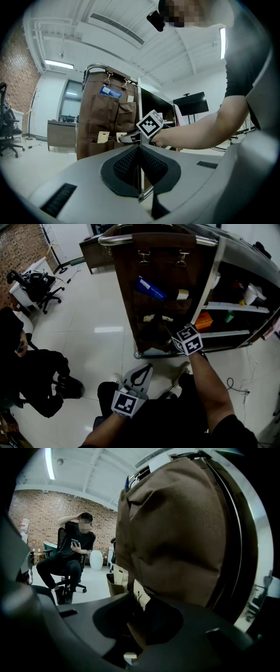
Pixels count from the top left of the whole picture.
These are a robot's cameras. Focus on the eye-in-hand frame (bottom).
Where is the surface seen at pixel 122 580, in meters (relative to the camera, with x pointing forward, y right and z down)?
(0.149, -0.041, 0.049)

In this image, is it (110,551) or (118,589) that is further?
(110,551)

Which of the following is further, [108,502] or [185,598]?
[108,502]

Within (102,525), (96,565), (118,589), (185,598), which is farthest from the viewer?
(102,525)

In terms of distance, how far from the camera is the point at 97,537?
214.7 cm

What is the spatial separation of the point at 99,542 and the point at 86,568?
3.462 feet

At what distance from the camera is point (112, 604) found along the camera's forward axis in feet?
0.19

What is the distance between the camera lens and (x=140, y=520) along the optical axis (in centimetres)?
6.8

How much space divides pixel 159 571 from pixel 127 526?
8.6cm

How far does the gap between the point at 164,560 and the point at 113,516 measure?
306.4 cm

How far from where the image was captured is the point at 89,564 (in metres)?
2.10

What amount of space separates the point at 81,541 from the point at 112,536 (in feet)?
6.48

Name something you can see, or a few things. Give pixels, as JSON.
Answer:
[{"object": "cream card", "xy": [139, 595]}]

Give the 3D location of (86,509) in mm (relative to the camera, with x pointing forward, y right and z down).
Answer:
(1593, -1881, -1768)

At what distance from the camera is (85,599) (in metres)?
0.73

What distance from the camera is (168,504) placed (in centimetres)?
4.1

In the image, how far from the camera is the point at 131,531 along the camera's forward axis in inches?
3.76

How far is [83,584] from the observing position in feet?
3.45
